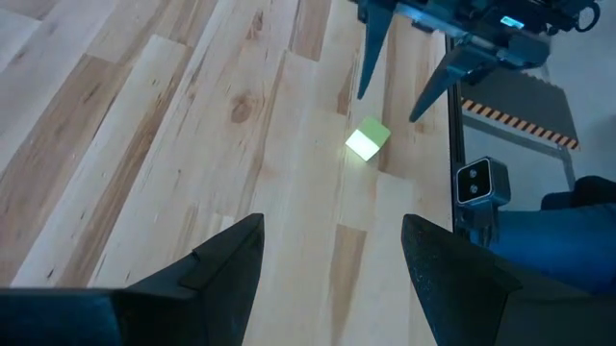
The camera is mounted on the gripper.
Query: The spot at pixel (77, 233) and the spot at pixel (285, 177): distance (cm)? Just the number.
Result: 16.9
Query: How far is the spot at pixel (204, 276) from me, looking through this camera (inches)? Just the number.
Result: 2.5
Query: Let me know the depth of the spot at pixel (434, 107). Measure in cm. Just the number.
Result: 39.7
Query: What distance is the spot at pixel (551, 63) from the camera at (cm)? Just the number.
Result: 203.8
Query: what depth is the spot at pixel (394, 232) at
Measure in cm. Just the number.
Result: 30.9
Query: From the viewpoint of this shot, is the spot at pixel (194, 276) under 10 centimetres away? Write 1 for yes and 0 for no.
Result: 1
